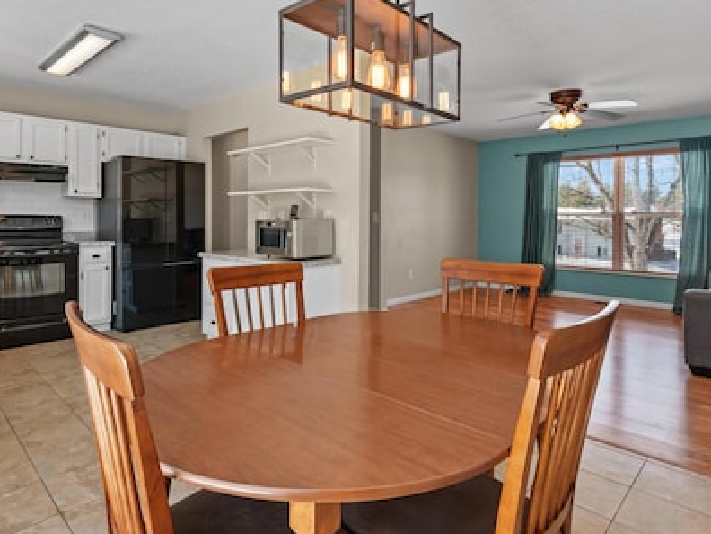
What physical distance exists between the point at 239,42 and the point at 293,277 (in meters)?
2.19

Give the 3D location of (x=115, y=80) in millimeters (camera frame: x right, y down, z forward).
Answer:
(-2236, -1736, 4256)

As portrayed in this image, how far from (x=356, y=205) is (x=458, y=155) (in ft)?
14.2

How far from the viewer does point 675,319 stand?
6.13 m

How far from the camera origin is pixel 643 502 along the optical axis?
2220 mm

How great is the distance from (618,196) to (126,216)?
6398 millimetres

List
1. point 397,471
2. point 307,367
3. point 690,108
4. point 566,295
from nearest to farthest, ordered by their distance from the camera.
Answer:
point 397,471, point 307,367, point 690,108, point 566,295

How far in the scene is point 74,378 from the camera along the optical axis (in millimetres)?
3401

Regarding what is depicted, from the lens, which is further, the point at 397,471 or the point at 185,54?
the point at 185,54

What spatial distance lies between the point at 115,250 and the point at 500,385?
446 centimetres

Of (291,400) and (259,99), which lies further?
(259,99)

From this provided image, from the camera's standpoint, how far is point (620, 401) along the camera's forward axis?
339 cm

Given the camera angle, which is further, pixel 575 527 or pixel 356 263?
pixel 356 263

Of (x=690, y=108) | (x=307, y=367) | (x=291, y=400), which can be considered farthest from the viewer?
(x=690, y=108)

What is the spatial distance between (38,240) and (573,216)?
696 cm

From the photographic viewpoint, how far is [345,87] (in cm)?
131

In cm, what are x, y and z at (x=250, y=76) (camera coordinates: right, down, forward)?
(-97, -174, 428)

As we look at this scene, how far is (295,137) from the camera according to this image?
427 centimetres

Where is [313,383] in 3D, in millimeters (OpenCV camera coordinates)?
(-119, 309, 1321)

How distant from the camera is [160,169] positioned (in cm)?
482

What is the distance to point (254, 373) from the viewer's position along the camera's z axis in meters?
1.38

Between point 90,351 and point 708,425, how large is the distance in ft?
11.2

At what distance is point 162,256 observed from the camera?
192 inches
